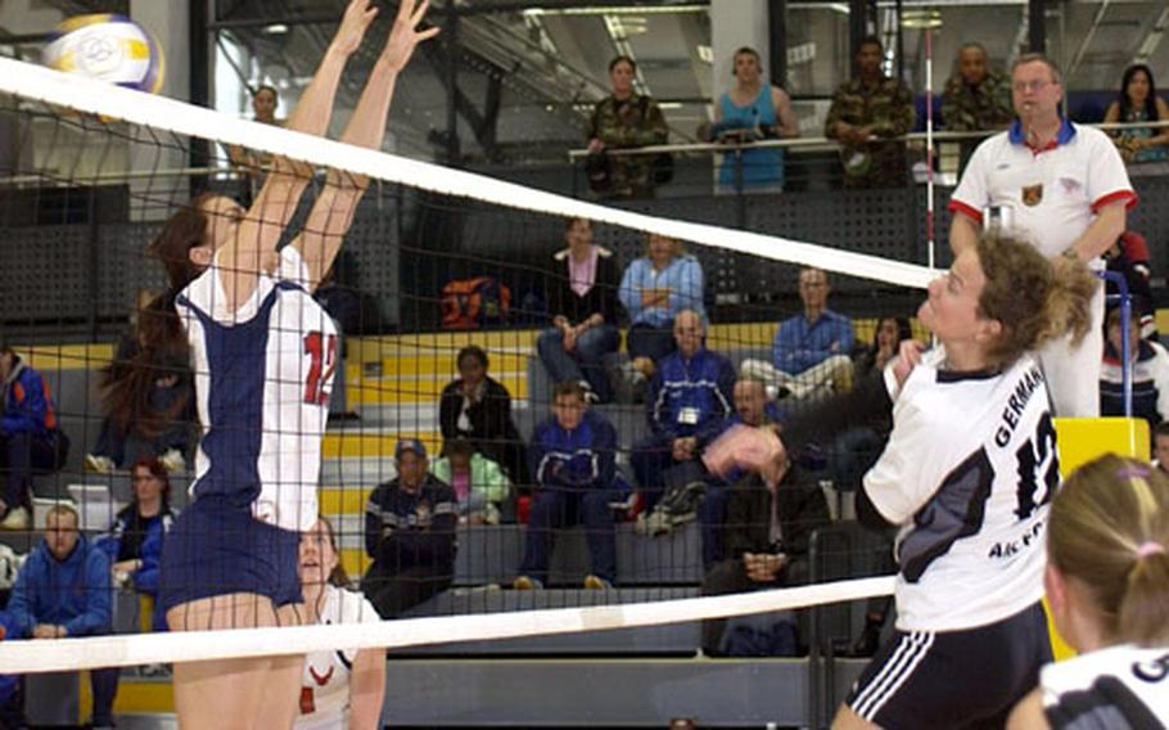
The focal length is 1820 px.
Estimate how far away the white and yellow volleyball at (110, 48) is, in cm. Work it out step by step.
Opposite edges: (45, 49), (162, 79)
Physical span ≈ 39.6 cm
Span in pixels = √((162 − 45)² + (79 − 49)²) = 121 px
Depth = focal length × physical span ÷ span in pixels = 1820 × 39.6 ÷ 121 = 595.6 cm
